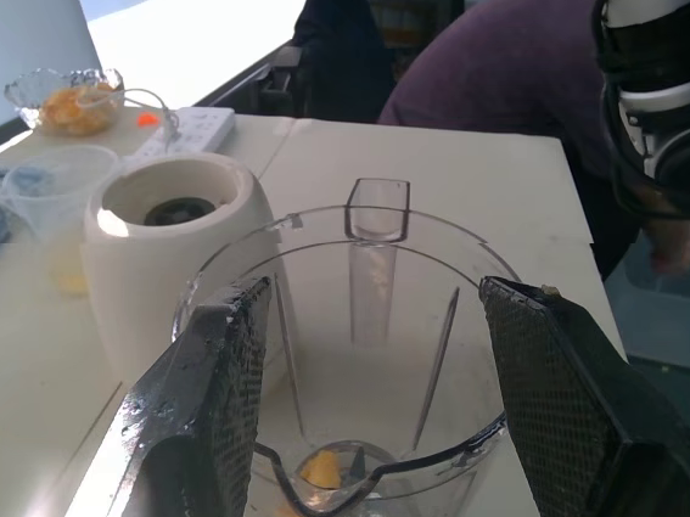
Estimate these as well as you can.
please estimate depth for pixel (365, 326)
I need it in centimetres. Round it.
25 centimeters.
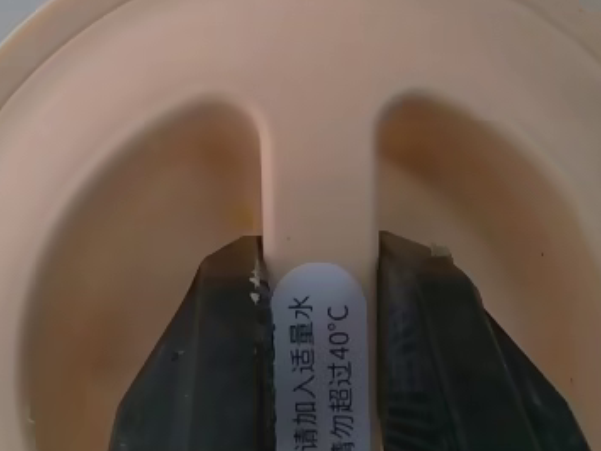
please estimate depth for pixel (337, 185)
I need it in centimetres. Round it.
9 centimeters.
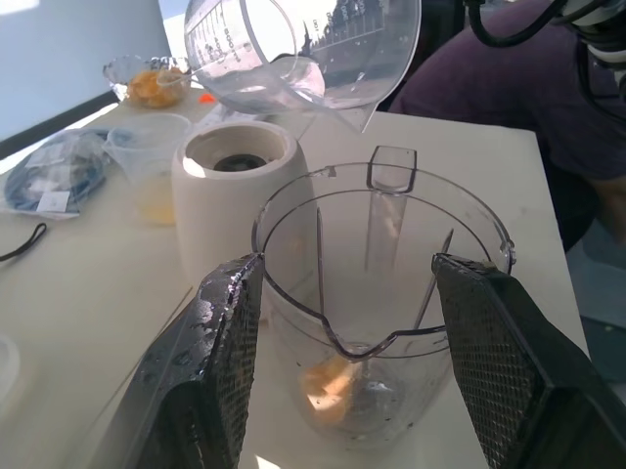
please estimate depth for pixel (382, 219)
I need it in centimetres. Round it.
26 centimeters.
